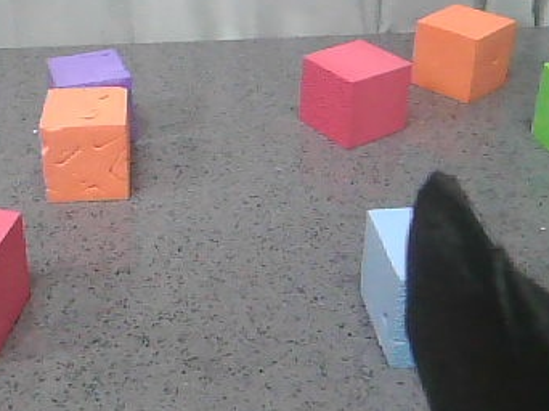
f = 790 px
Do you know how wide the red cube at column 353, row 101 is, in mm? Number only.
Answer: 85
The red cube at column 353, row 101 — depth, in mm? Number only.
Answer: 605
